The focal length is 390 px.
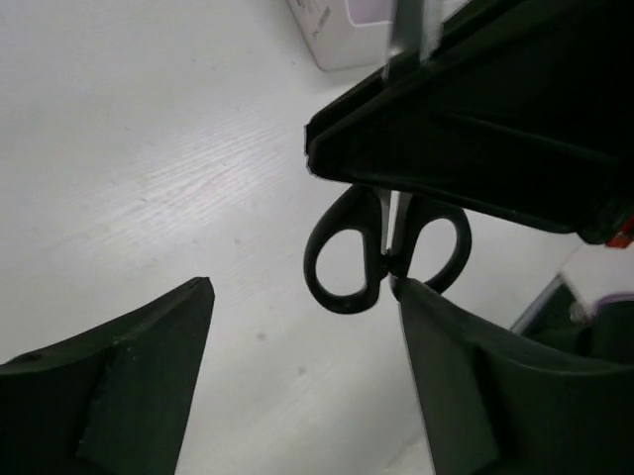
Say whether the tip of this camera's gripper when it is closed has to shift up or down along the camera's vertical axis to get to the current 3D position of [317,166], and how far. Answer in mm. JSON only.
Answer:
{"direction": "up", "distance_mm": 38}

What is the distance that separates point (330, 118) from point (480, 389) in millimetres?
79

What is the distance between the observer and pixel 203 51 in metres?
0.366

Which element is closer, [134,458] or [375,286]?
[134,458]

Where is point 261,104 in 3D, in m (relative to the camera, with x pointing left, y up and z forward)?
(0.057, 0.135, 0.376)

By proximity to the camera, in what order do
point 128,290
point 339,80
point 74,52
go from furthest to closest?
point 339,80, point 74,52, point 128,290

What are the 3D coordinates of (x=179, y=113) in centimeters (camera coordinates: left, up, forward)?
(12.4, 11.5, 34.2)

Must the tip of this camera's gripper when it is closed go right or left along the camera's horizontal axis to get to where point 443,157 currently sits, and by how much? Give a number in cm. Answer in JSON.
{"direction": "right", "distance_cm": 4.0}

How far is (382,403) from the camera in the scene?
0.353 m

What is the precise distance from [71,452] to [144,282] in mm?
248

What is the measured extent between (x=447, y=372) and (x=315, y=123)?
77mm

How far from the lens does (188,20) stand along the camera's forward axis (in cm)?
36.7

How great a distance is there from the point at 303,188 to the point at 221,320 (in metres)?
0.144

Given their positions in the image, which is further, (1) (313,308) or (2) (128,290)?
(1) (313,308)

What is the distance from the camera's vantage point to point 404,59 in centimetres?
10.0

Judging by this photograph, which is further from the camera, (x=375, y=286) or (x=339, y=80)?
(x=339, y=80)

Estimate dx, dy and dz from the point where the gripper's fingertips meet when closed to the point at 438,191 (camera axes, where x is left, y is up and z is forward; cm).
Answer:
(-4.0, 3.1, -3.8)

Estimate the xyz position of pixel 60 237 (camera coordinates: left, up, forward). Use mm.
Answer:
(191, 4, 283)

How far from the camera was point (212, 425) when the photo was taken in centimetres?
29.4

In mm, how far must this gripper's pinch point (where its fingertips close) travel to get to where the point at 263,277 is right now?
193

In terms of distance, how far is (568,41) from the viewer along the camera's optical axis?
0.294ft

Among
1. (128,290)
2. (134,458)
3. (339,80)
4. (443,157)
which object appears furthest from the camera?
(339,80)

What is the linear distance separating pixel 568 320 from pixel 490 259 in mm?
128

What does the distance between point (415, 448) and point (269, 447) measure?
139 mm

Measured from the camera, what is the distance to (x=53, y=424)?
6.1cm

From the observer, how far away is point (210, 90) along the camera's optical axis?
0.359 m

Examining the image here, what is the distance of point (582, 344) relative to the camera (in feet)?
1.205
